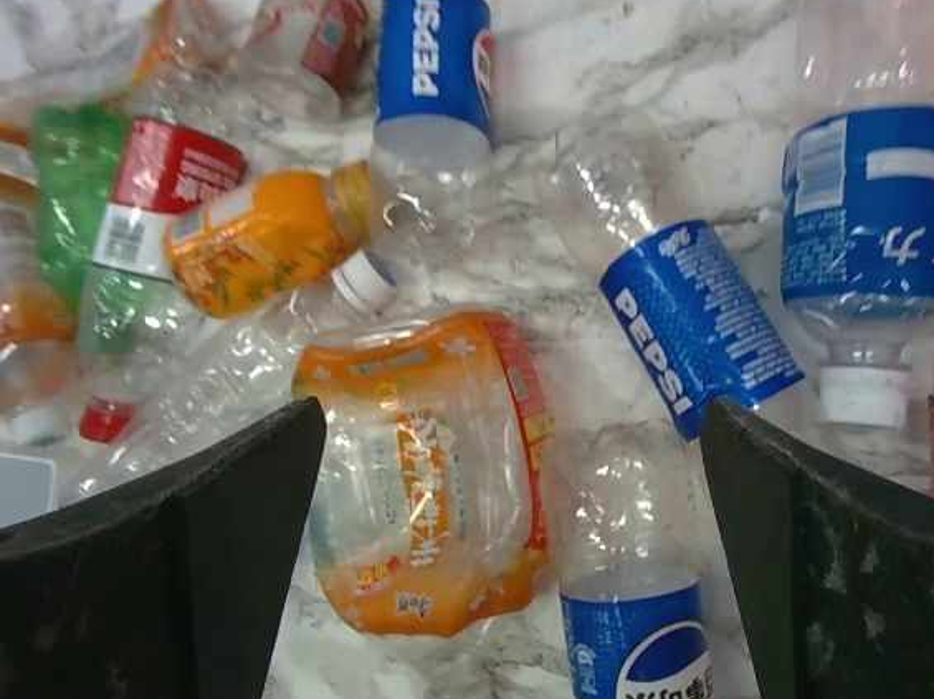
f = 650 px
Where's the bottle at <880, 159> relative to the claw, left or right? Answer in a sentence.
To reach the bottle at <880, 159>, the hand has to go right.
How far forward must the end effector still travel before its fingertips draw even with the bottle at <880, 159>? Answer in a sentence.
Counting only the direction the gripper points, the bottle at <880, 159> is ahead of the jaw tips by 0.112 metres.
